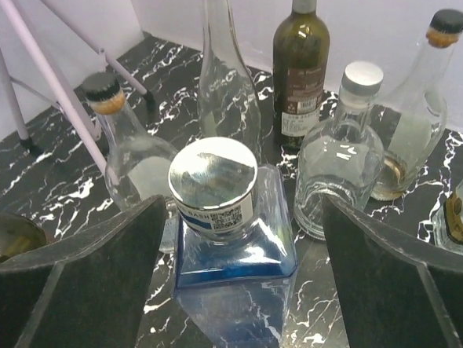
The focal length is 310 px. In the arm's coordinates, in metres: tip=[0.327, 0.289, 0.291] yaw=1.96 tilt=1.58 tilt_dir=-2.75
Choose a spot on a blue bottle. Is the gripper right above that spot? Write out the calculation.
Blue bottle: at (235, 269)
Going straight down, the gripper lands at: (243, 203)
Offset right in the picture: about -0.004 m
Offset up in the picture: about -0.030 m
Picture right, in the arm's axes = (cos(yaw), sin(yaw)) = (cos(1.96), sin(1.96)) = (-0.379, 0.925)
Picture up, in the arm's axes = (-sin(yaw), cos(yaw)) = (-0.925, -0.379)
Move = offset right * picture right + offset up * picture up = -0.004 * (-0.379, 0.925) + (-0.030) * (-0.925, -0.379) = (0.029, 0.008) m
New position = tip + move = (0.327, 0.289) + (0.029, 0.008) = (0.356, 0.297) m
Length of the move = sqrt(0.029^2 + 0.008^2) = 0.030 m
Lined up (within 0.02 m)? 0.030 >= 0.02, so no
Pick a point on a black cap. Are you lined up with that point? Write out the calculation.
Black cap: at (448, 21)
Going straight down, the gripper lands at: (243, 203)
Offset right in the picture: about 0.184 m
Offset up in the picture: about 0.195 m
Picture right, in the arm's axes = (cos(yaw), sin(yaw)) = (cos(1.96), sin(1.96)) = (-0.379, 0.925)
Picture up, in the arm's axes = (-sin(yaw), cos(yaw)) = (-0.925, -0.379)
Move = offset right * picture right + offset up * picture up = 0.184 * (-0.379, 0.925) + 0.195 * (-0.925, -0.379) = (-0.250, 0.096) m
New position = tip + move = (0.327, 0.289) + (-0.250, 0.096) = (0.077, 0.385) m
Length of the move = sqrt((-0.250)^2 + 0.096^2) = 0.268 m
Lined up (within 0.02 m)? 0.268 >= 0.02, so no
